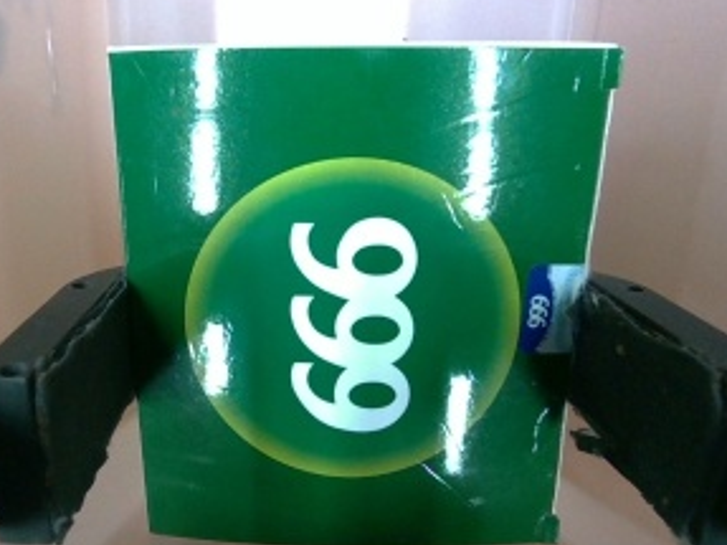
Determine the distance from the green box at column 358, row 295 to the spot at column 659, row 117. Use m.
0.15
Give me the range from the camera to the green box at column 358, row 295. Use m.
0.08
Say whether the spot at column 277, row 34 is located less than 0.11 m from the camera that shot this. Answer yes or no.
no
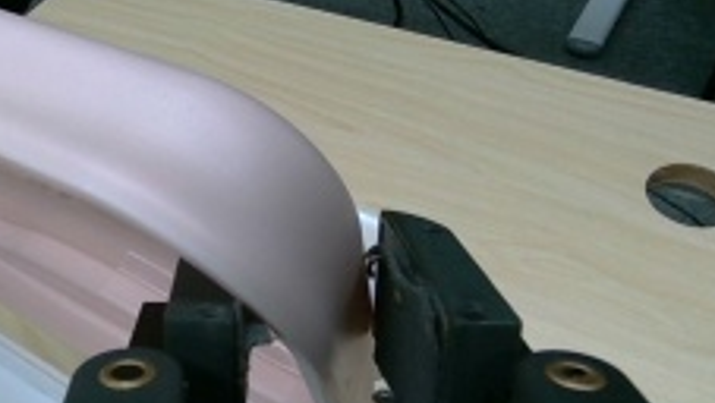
Determine the distance from the spot at column 278, row 48 to the spot at column 181, row 357. Use m.
0.49
Give me the range from the camera to the spot at column 527, row 17. Use m.
1.57
Say whether the spot at column 278, row 48 is located less than 1.3 m from the camera that shot this. Answer yes or no.
yes
